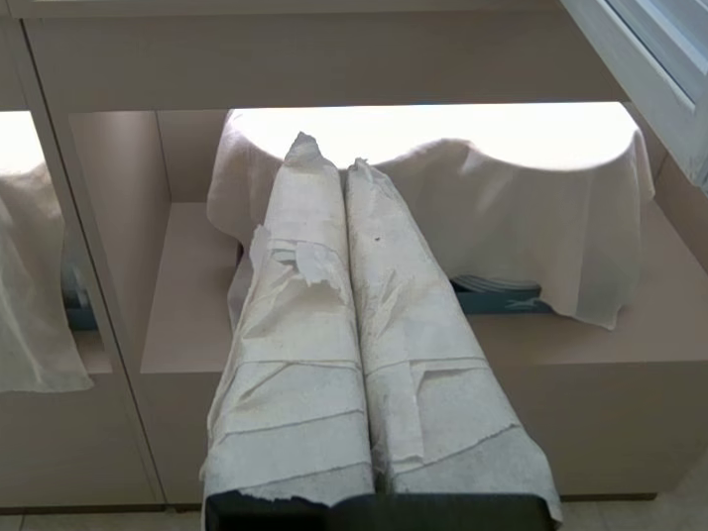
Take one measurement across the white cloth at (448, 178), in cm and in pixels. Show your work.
True span ≈ 53.2 cm
Edge pixels: (225, 128), (639, 221)
Span in pixels = sqrt((639 - 225)^2 + (221 - 128)^2) = 424 px
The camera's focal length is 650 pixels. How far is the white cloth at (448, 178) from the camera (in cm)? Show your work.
Distance from the camera = focal length * true span / span in pixels = 650 * 53.2 / 424 = 81.6 cm
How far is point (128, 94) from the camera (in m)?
0.575
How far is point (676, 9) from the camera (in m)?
0.313
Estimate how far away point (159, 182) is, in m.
1.008
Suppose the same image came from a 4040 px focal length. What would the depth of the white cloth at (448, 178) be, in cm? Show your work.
Distance from the camera = focal length * true span / span in pixels = 4040 * 53.2 / 424 = 506.9 cm
